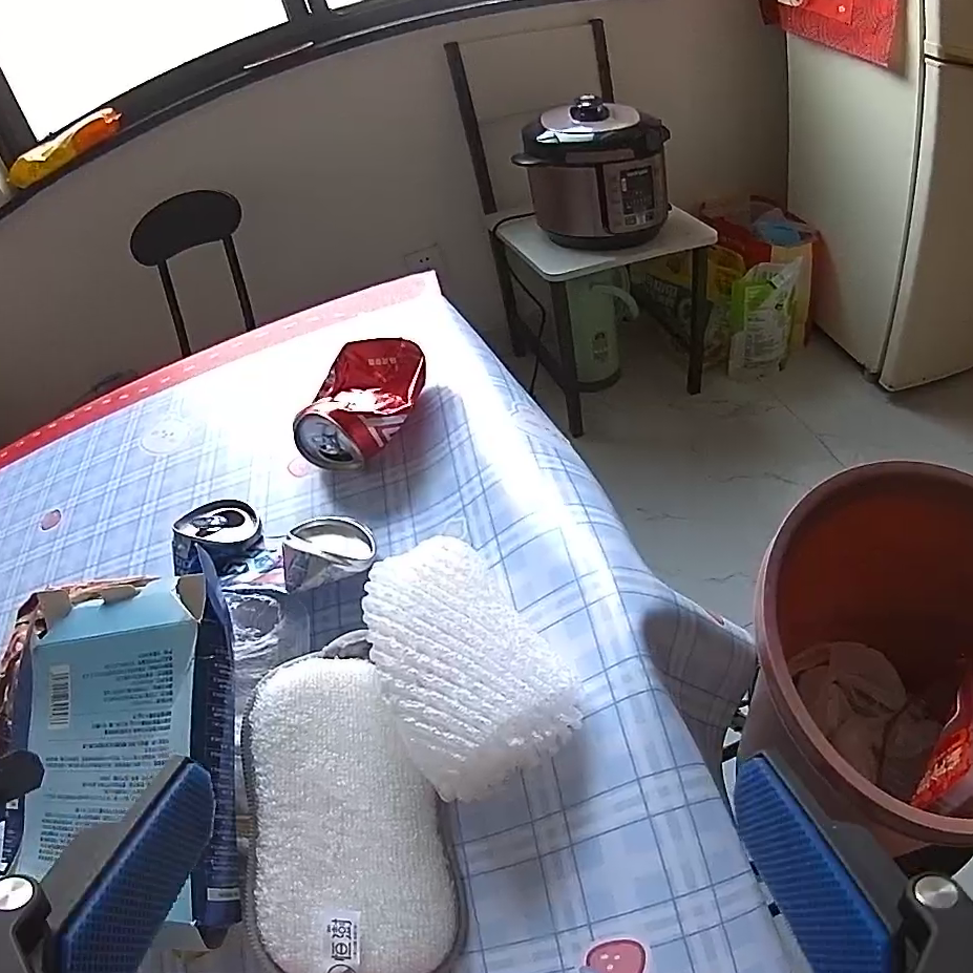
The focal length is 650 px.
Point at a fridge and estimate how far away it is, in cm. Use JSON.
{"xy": [911, 166], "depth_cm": 86.9}
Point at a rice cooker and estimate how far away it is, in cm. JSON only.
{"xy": [590, 156], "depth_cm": 94.3}
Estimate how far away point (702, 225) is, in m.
1.119
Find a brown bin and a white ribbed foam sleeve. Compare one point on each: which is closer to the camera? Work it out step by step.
Brown bin: at (923, 564), depth ≈ 40.5 cm
White ribbed foam sleeve: at (485, 701), depth ≈ 24.7 cm
Depths: 24.7 < 40.5
Closer: white ribbed foam sleeve
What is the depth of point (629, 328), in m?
1.572
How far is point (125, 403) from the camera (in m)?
0.589
